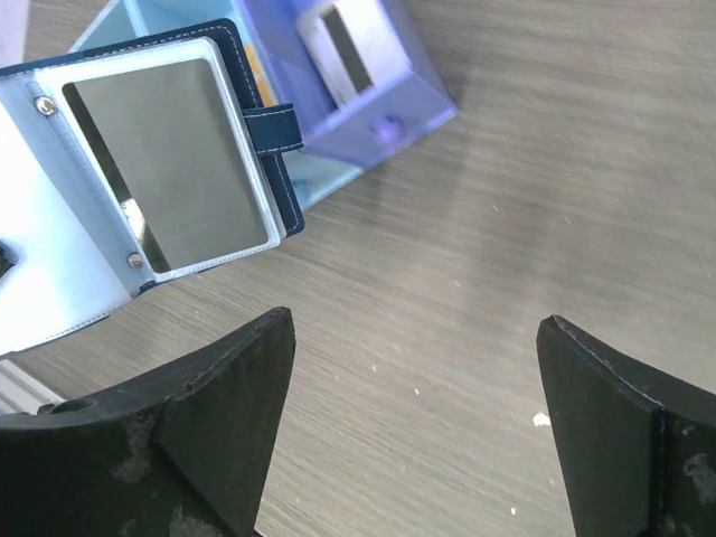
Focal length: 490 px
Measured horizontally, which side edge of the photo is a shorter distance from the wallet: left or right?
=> left
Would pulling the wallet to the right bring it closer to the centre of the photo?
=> yes
